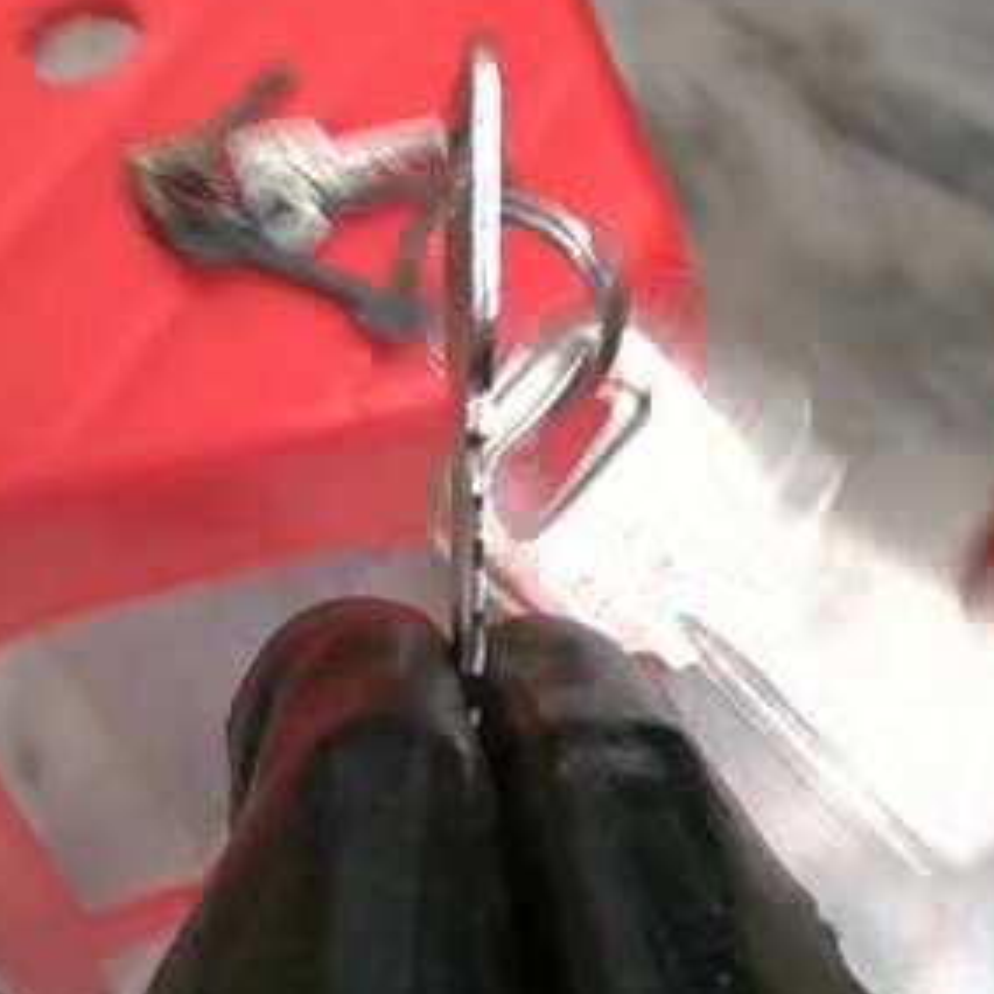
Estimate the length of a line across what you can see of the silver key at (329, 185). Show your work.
Real size ≈ 4.1 cm
Opposite edges: (239, 185), (414, 185)
Size in pixels = 414 − 239 = 175 px
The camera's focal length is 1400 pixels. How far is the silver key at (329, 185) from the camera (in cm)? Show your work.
Distance from the camera = focal length × real size ÷ size in pixels = 1400 × 4.1 ÷ 175 = 32.8 cm
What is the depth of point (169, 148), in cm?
33.3
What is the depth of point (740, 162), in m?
0.869
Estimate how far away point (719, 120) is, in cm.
88.2
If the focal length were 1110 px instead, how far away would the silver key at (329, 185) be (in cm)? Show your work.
Distance from the camera = focal length × real size ÷ size in pixels = 1110 × 4.1 ÷ 175 = 26.0 cm
